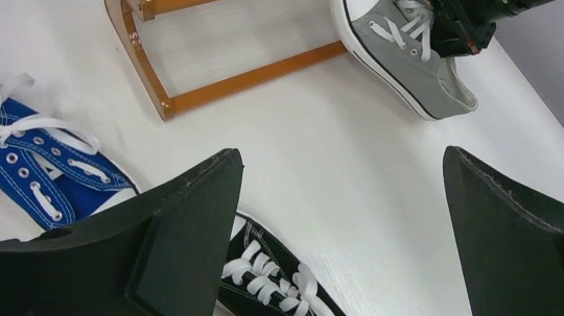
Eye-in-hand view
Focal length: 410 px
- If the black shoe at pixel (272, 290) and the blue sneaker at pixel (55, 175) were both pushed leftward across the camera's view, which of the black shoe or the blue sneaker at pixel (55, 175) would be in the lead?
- the blue sneaker
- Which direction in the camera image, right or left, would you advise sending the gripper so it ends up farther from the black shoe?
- right
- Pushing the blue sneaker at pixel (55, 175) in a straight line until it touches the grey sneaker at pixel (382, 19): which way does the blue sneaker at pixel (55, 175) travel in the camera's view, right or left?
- right
